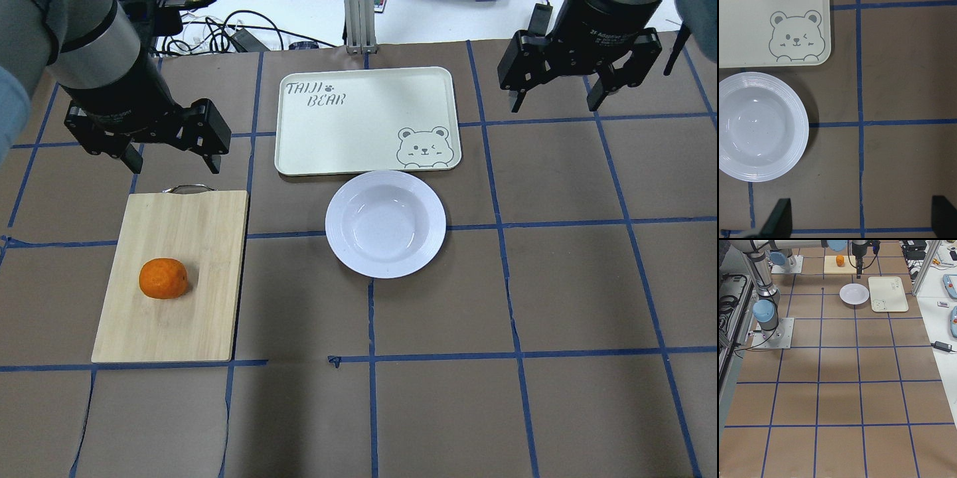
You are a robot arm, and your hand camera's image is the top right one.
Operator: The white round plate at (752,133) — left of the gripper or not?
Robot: yes
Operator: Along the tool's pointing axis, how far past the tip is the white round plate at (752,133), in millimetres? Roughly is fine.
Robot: 331 mm
